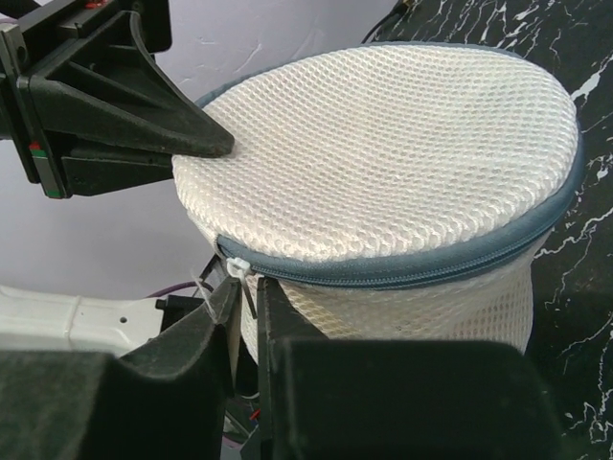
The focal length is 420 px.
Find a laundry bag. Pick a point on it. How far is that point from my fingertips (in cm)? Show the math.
Where the fingertips would meet: pixel (246, 283), depth ~ 14.9 cm
Laundry bag: pixel (385, 198), depth ~ 14.2 cm
Ahead = object depth - fingertip depth = 14.2 - 14.9 = -0.7 cm
Right of the fingertips ~ 4.8 cm
Down from the fingertips ~ -3.0 cm
Straight-line distance = sqrt(ahead**2 + right**2 + down**2) = sqrt((-0.7)**2 + 4.8**2 + (-3.0)**2) = 5.7 cm
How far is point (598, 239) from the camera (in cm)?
27.2
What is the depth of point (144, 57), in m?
0.203
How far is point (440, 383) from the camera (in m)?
0.032
